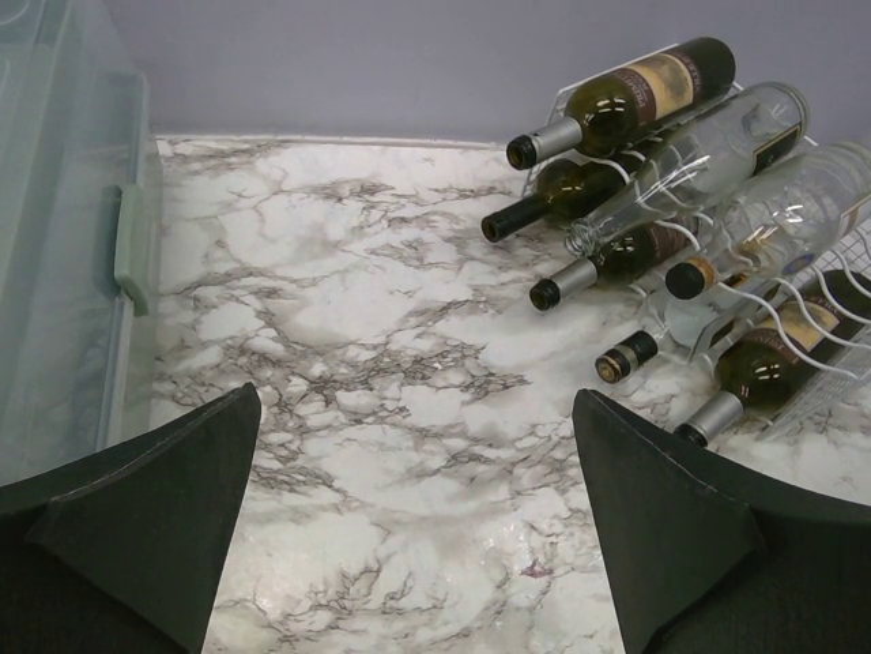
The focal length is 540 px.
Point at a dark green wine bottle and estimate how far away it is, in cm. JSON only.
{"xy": [760, 374], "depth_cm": 48.6}
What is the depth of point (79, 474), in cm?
8.7
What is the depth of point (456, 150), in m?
0.671
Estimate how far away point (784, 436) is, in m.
0.532
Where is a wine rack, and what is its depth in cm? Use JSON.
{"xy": [845, 374], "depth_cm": 45.4}
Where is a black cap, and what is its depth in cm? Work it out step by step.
Pixel: (521, 153)
Opposite edges: (521, 135), (521, 169)
Apparent size = 169 - 135 = 34 px
True size ~ 2.9 cm
Distance = focal length * true size / apparent size = 540 * 2.9 / 34 = 46.1 cm
